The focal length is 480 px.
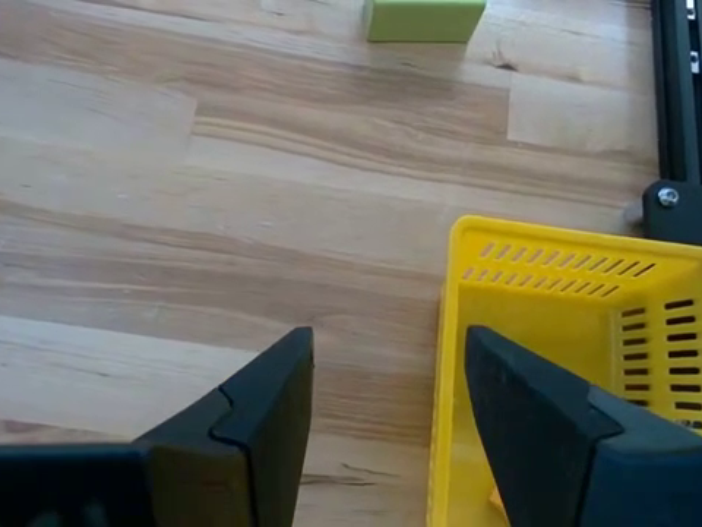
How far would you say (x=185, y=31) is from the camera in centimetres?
26.7

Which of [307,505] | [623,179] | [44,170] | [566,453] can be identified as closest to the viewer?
[566,453]

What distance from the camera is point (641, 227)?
259 mm

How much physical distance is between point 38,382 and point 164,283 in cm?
7.1

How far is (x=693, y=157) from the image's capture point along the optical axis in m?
0.25

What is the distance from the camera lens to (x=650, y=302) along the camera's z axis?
0.714 feet

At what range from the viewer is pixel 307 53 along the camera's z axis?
10.62 inches

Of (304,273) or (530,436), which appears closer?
(530,436)

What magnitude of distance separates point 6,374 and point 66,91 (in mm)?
148

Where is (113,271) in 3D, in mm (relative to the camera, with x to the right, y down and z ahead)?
(-116, 4, 230)

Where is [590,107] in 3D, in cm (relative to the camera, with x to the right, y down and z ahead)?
(14.0, -9.1, 27.6)

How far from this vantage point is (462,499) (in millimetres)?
217

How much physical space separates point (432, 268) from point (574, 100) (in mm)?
137

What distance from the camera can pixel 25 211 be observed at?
0.23 metres

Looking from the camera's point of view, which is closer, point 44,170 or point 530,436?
point 530,436

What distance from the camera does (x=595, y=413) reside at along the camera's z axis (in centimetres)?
6.5

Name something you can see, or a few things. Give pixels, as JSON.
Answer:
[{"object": "yellow bin", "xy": [575, 368]}]

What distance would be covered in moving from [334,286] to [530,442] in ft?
0.55
